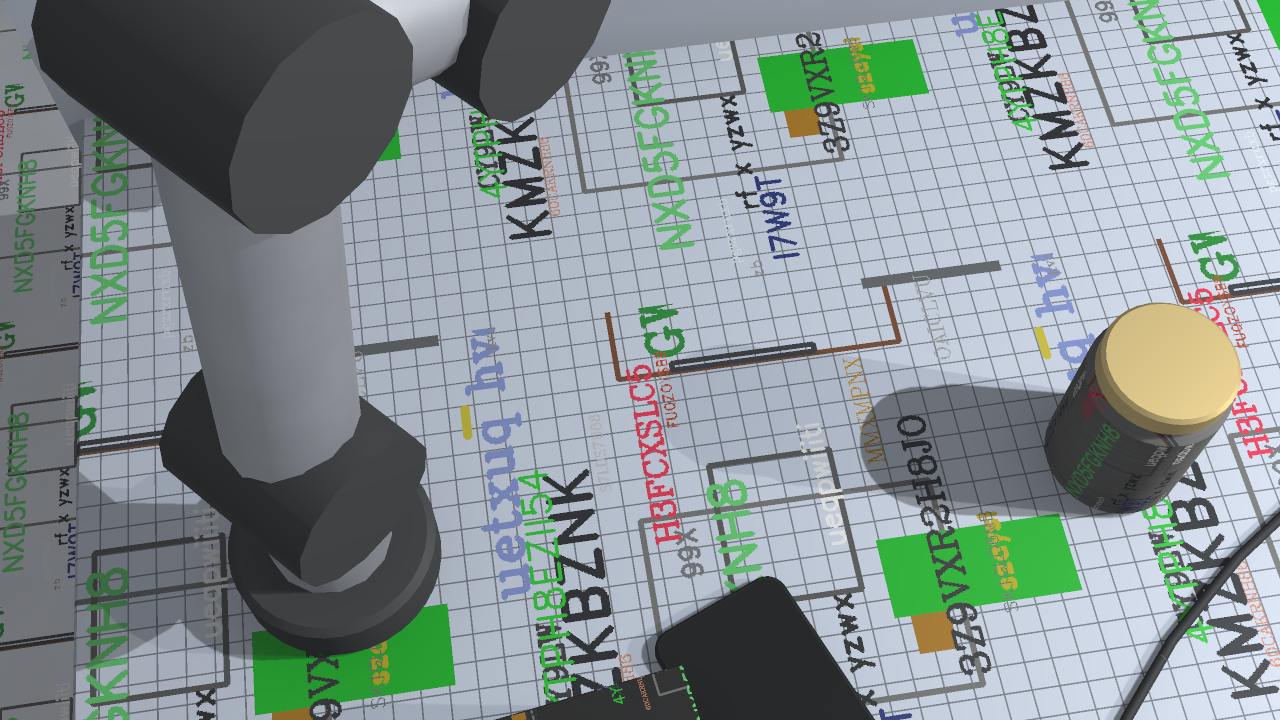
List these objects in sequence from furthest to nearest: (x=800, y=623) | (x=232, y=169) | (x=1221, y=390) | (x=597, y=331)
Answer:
1. (x=597, y=331)
2. (x=800, y=623)
3. (x=1221, y=390)
4. (x=232, y=169)

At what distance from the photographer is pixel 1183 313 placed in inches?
29.77

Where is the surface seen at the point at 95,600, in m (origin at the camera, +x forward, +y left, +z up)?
(0.798, 0.283, -0.125)

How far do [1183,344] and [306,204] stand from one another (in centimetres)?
45.1

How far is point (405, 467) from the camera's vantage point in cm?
69.0

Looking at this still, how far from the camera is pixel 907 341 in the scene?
2.868ft

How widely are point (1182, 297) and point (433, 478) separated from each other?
44.1 cm

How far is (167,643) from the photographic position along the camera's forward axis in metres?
0.788

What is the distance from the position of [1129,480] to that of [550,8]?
40.1cm

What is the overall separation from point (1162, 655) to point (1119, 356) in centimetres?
16.0

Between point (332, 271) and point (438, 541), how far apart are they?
0.264 metres

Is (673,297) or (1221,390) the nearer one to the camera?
(1221,390)

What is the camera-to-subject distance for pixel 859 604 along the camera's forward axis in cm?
80.0

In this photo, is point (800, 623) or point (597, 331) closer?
point (800, 623)

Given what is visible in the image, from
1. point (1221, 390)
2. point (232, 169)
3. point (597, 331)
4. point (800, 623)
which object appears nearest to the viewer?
point (232, 169)

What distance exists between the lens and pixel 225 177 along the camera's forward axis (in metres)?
0.455

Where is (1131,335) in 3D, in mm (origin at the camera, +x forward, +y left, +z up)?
(750, -240, 12)

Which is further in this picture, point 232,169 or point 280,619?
point 280,619

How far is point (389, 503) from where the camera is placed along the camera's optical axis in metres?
0.699

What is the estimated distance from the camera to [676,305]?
0.884 meters

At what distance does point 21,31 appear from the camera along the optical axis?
871 mm

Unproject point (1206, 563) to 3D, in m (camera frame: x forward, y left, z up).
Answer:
(0.812, -0.299, -0.108)

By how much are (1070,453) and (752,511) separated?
169mm
